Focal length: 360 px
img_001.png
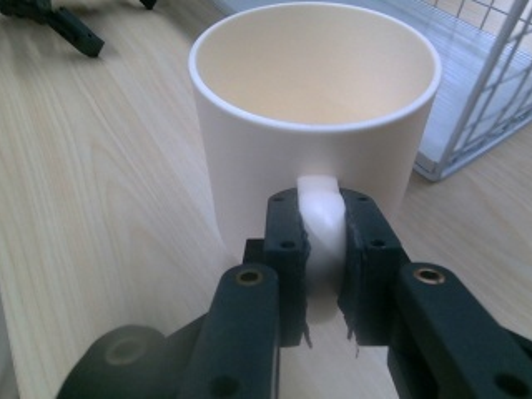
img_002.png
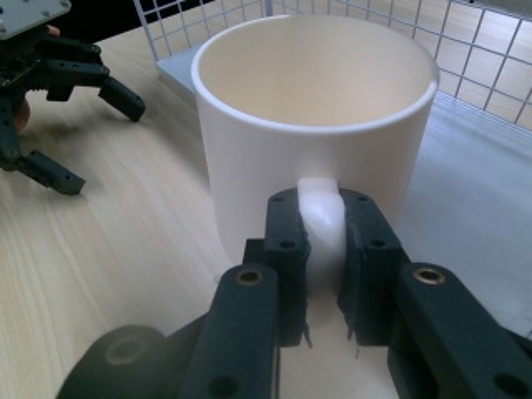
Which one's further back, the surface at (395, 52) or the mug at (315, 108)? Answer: the mug at (315, 108)
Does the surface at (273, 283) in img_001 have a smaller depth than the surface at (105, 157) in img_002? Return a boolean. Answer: true
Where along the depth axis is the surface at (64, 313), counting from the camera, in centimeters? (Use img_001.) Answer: around 19 cm
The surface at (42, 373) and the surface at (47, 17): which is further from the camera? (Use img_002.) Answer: the surface at (47, 17)
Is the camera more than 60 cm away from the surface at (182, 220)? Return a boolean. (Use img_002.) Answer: false
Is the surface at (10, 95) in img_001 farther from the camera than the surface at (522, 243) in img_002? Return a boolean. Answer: true
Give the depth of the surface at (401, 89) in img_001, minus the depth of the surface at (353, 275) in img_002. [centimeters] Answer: 8 cm
